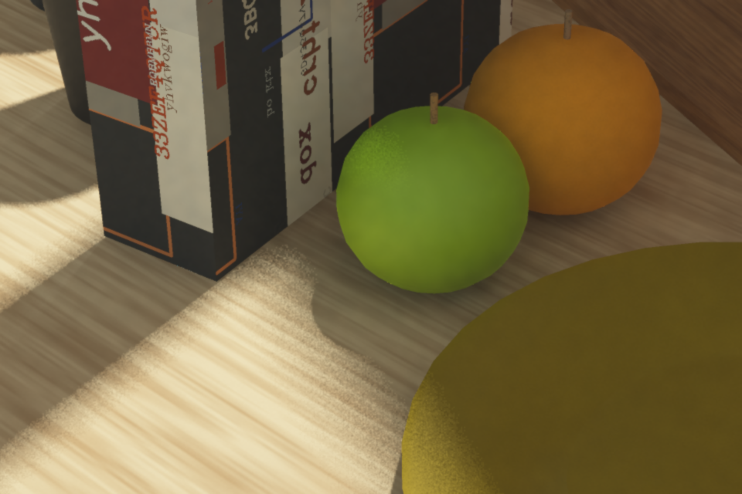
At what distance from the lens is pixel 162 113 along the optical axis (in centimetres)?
54.3

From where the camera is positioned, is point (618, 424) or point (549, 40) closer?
point (618, 424)

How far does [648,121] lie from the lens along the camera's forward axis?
57.3 centimetres

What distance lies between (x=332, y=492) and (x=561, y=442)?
2.69 inches

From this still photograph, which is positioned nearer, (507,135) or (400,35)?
(507,135)

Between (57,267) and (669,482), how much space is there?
0.224 metres

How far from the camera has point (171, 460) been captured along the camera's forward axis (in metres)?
0.495

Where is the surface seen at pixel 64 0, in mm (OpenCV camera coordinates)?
(-113, -91, 621)

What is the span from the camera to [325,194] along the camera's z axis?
0.611 m

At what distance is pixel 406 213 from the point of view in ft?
1.730

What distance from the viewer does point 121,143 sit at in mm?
562

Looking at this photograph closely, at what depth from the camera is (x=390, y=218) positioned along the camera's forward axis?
53.0 cm

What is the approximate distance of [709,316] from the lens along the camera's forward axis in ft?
1.758

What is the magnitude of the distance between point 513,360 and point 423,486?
65 mm

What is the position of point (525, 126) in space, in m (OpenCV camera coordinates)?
(0.052, -0.040, 0.564)

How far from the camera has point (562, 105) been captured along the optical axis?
1.838 feet

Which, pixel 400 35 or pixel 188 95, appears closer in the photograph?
pixel 188 95

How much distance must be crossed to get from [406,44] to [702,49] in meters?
0.136

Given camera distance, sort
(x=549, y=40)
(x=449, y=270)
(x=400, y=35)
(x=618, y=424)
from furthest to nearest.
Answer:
(x=400, y=35) > (x=549, y=40) > (x=449, y=270) > (x=618, y=424)

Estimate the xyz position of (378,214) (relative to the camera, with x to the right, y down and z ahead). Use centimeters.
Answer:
(0.2, -1.0, 53.2)

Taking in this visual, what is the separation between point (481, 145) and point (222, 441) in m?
0.124

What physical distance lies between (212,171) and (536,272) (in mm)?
115

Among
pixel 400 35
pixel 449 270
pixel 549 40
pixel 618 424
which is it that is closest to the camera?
pixel 618 424
